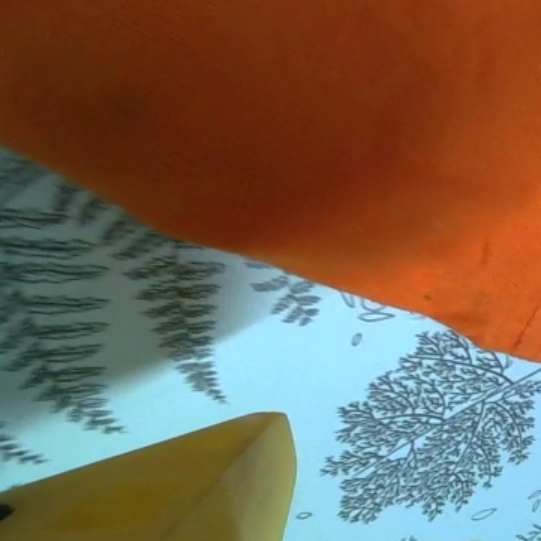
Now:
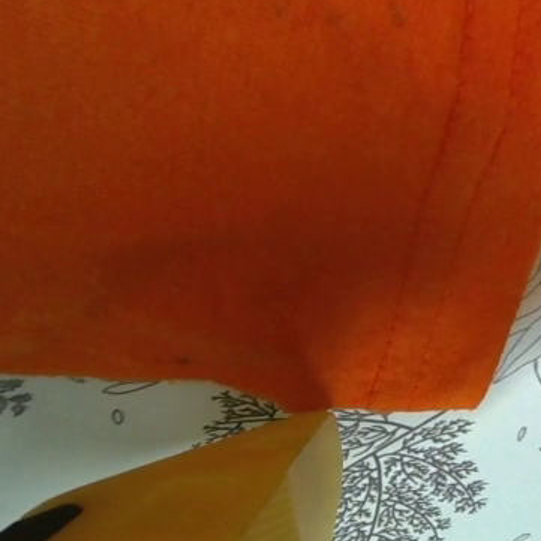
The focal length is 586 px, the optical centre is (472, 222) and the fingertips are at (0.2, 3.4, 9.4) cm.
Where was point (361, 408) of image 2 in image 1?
[507, 353]
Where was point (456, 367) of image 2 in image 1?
out of view
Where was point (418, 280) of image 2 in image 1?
out of view
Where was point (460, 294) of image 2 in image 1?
out of view
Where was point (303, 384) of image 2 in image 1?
[482, 329]
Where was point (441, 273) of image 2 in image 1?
out of view
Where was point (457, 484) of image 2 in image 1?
[518, 437]
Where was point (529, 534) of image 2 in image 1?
out of view
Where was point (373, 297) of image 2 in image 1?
out of view
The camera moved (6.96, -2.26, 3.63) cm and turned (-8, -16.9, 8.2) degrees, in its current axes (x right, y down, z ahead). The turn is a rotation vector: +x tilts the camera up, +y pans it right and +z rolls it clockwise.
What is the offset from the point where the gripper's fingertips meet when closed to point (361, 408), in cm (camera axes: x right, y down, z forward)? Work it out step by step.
Same point in image 1: (507, 353)
Lens distortion: small
Without the rotation = (507, 353) rotated by (8, 16.9, -8.2) degrees = (700, 255)
Parallax in x = 700 - 361 = 339 px
Pixels from centre = 700 - 472 = 228 px
Depth = (focal length * move right - pixels from centre * move ahead) / parallax = (586 * 6.96 - 228 * 3.63) / 339 = (4078.56 - 827.64) / 339 = 3250.92 / 339 = 9.6 cm
Right of the camera = (x - centre x) * depth / focal length = (361 - 472) * 9.6 / 586 = -1.8 cm
Down from the camera = (y - centre y) * depth / focal length = (408 - 222) * 9.6 / 586 = 3.0 cm
Offset = (right, down, depth) - fingertips = (-1.8, 3.0, 9.6) - (0.2, 3.4, 9.4) = (-2.0, -0.4, 0.2) cm
Between the fingers? maybe
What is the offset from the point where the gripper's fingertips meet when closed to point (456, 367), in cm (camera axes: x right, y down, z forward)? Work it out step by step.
Same point in image 1: out of view, so can't triangulate
Depth by eye ~ 10.0 cm
Right of the camera = (x - centre x) * depth / focal length = (456 - 472) * 10.0 / 586 = -0.3 cm
Down from the camera = (y - centre y) * depth / focal length = (367 - 222) * 10.0 / 586 = 2.5 cm
Offset = (right, down, depth) - fingertips = (-0.3, 2.5, 10.0) - (0.2, 3.4, 9.4) = (-0.5, -0.9, 0.6) cm
Between the fingers? maybe
